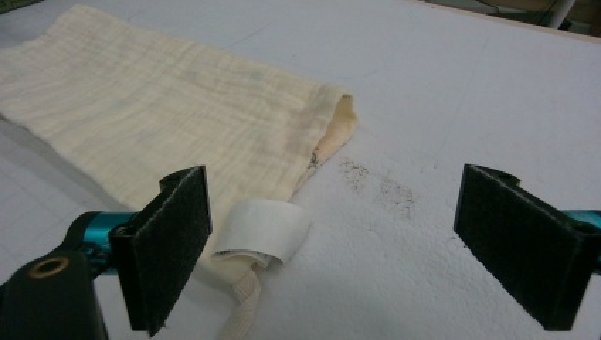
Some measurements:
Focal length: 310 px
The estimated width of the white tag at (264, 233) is 0.039 metres.
